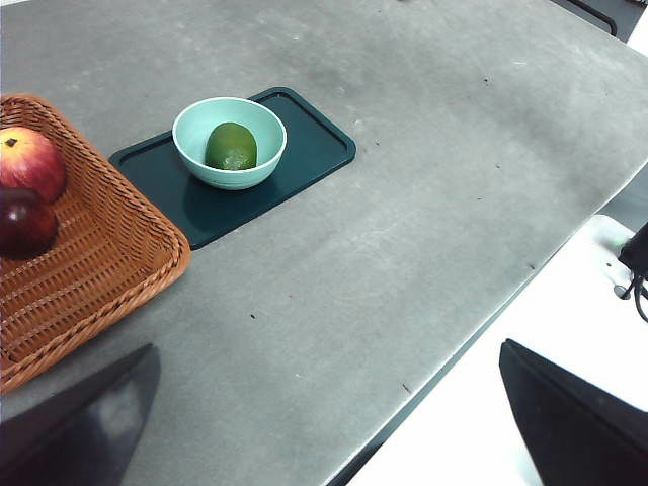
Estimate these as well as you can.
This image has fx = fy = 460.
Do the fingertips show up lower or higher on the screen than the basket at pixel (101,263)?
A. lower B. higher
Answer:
A
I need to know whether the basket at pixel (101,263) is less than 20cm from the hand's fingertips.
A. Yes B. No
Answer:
B
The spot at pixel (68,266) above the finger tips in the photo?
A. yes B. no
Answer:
A
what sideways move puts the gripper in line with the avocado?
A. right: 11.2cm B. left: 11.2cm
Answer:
B
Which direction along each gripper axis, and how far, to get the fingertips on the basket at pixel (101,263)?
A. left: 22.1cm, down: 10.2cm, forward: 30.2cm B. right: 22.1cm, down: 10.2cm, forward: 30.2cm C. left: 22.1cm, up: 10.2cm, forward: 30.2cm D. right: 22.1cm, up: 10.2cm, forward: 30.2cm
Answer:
A
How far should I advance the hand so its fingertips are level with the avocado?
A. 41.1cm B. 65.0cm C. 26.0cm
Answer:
A
